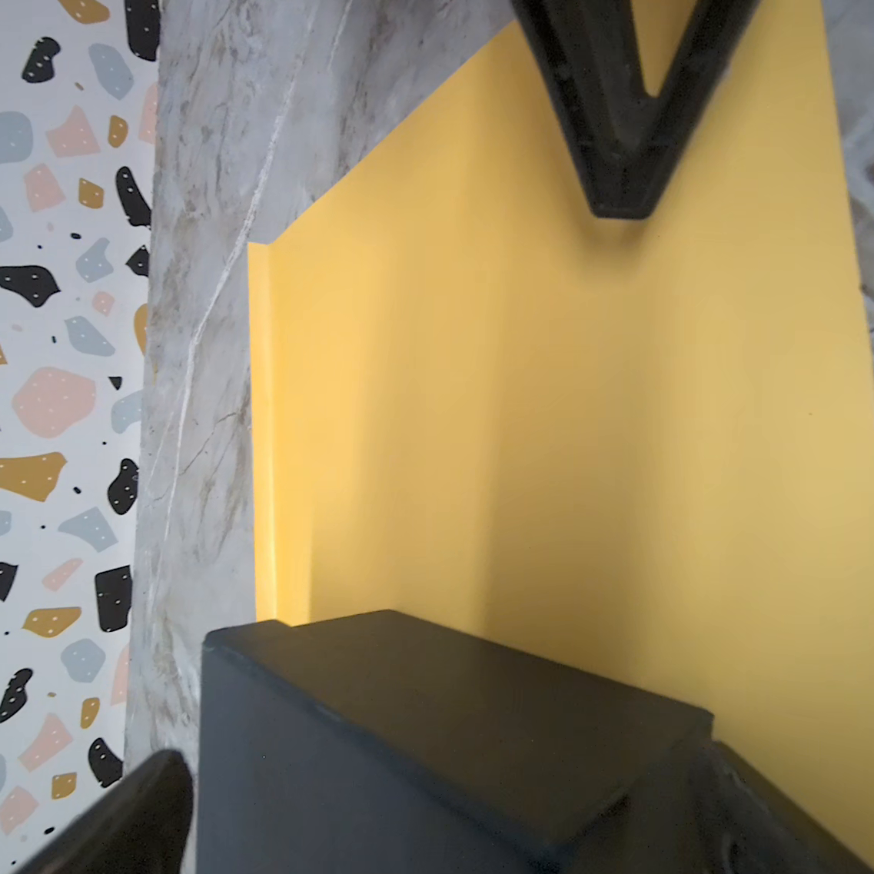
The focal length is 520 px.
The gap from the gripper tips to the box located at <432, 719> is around 1.6 cm.
